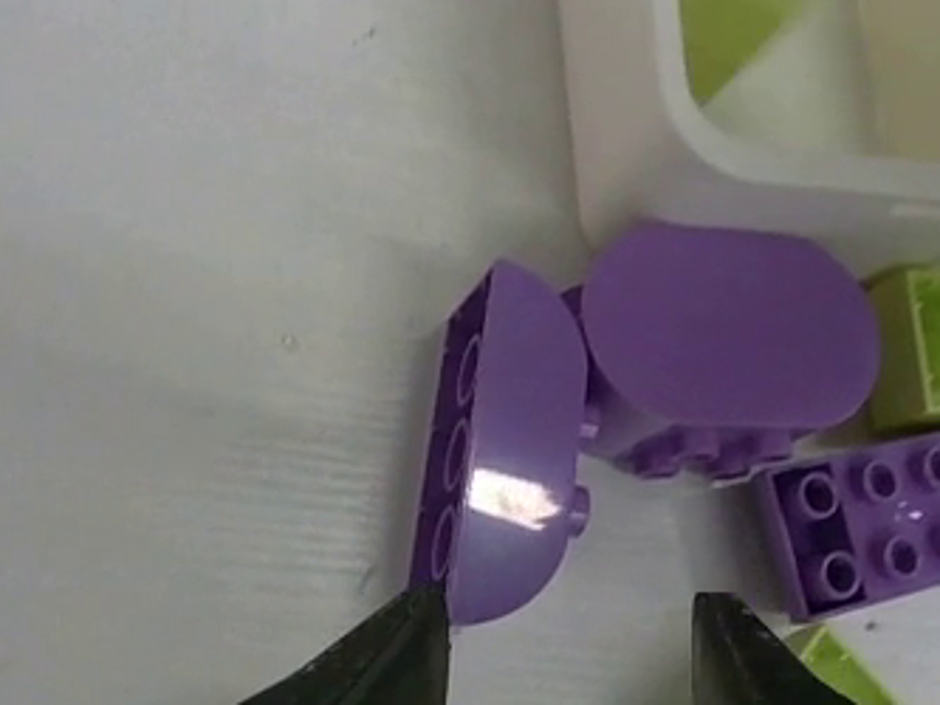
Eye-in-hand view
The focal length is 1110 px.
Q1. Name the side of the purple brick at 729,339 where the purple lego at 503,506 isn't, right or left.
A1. Right.

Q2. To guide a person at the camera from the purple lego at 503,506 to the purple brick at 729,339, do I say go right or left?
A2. Right.

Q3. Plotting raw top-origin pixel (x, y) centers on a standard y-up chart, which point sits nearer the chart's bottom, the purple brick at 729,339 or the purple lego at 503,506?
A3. The purple brick.

